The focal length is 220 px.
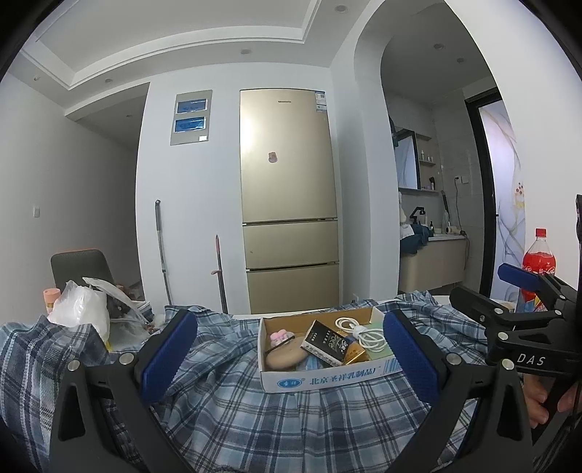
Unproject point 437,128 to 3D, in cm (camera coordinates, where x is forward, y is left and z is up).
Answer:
(179.8, -158.7, 127.0)

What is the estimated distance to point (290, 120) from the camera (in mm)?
1128

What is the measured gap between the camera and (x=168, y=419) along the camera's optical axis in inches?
6.69

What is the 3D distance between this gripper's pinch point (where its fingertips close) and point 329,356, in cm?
18.9

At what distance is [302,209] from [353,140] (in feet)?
2.418

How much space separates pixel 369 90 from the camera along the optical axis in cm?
125.6

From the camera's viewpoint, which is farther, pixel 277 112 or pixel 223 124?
pixel 223 124

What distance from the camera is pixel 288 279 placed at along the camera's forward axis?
1.208m

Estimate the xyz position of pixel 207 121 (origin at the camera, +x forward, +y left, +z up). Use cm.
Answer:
(150.3, 66.8, 99.1)

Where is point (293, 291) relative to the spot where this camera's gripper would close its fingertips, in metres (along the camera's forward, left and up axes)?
(1.089, -0.013, -0.220)

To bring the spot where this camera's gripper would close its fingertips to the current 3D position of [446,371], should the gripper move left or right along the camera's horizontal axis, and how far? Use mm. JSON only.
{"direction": "right", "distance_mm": 59}

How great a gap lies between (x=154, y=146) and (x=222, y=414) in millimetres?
1906

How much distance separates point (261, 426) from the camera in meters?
0.193

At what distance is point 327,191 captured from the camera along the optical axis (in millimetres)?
1201

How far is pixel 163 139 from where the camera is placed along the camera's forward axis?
145.4cm

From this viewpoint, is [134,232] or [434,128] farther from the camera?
[134,232]

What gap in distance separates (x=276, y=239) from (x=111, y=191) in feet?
9.784

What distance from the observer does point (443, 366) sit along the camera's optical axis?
6.1 centimetres

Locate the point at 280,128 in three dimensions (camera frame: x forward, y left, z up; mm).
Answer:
(1124, 60, 647)

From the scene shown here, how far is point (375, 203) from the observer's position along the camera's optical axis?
1.340 m

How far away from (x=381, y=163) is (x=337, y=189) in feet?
1.601

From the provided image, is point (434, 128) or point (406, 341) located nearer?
point (406, 341)

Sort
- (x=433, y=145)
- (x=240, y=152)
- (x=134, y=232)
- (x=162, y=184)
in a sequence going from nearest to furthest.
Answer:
(x=240, y=152) → (x=162, y=184) → (x=433, y=145) → (x=134, y=232)

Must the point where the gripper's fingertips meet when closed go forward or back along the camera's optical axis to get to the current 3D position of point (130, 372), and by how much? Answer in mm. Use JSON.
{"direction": "back", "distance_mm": 73}

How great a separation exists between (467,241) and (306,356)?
1.912 m

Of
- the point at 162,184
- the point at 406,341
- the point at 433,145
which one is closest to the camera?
the point at 406,341

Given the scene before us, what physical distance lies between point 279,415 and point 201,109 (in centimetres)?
196.6
